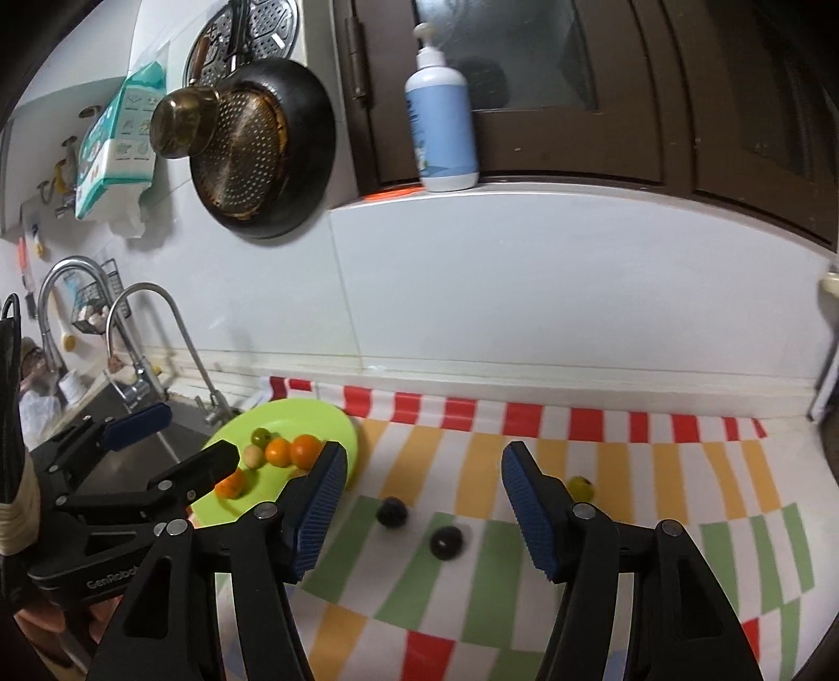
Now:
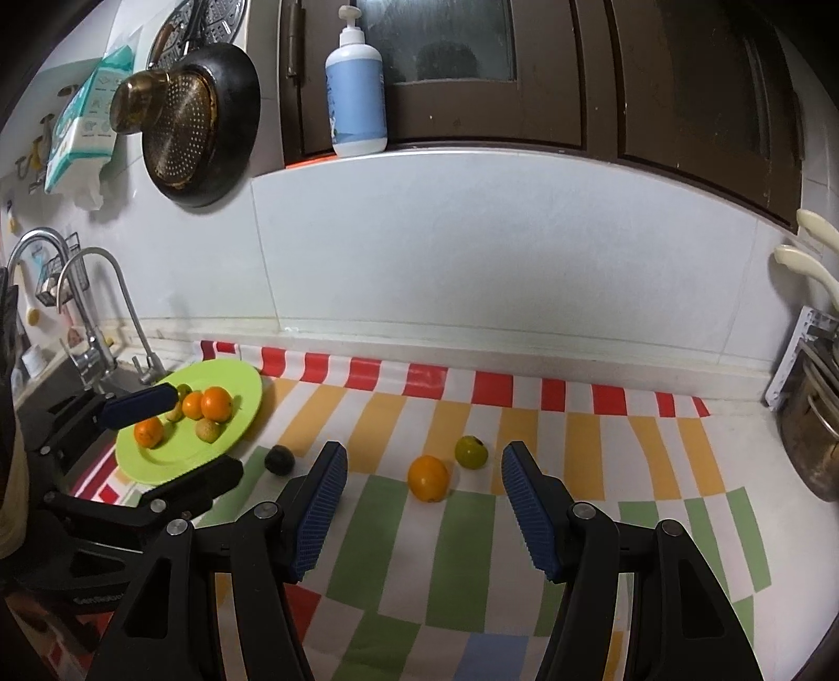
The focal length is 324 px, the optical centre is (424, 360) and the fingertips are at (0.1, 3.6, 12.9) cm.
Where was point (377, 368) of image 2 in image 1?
[473, 407]
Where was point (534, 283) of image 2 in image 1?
[624, 322]
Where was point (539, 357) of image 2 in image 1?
[621, 391]
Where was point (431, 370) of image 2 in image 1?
[527, 408]
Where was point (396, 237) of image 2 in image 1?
[495, 278]
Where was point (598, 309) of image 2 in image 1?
[676, 344]
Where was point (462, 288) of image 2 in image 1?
[559, 329]
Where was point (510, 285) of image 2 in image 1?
[603, 325]
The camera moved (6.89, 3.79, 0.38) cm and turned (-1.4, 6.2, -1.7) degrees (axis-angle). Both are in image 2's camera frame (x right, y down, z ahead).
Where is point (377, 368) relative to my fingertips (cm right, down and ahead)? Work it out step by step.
In image 1: (473, 407)
Lens distortion: small
Without the rotation = (473, 407) rotated by (1.4, -6.2, 1.7) degrees = (436, 399)
Parallax in x = 436 - 377 = 59 px
Pixels from centre = 436 - 424 = 12 px
Depth = (focal length · move right - pixels from centre · move ahead) / parallax = (324 · 6.89 - 12 · 0.38) / 59 = (2232.36 - 4.56) / 59 = 2227.8 / 59 = 37.8 cm
Right of the camera = (x - centre x) · depth / focal length = (377 - 424) · 37.8 / 324 = -5.5 cm
Down from the camera = (y - centre y) · depth / focal length = (368 - 360) · 37.8 / 324 = 0.9 cm
From the fingertips = (right, down, depth) - fingertips = (-5.5, 0.9, 37.8) - (0.1, 3.6, 12.9) = (-5.6, -2.7, 24.9) cm
Would closing now pinch that exact spot? no
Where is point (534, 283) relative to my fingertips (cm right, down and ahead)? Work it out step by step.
In image 1: (624, 322)
Lens distortion: too large to triangulate
Depth ≈ 30.7 cm
Right of the camera ≈ 11.1 cm
Down from the camera ≈ -7.8 cm
From the fingertips = (right, down, depth) - fingertips = (11.1, -7.8, 30.7) - (0.1, 3.6, 12.9) = (11.0, -11.4, 17.8) cm
Would closing now pinch that exact spot? no
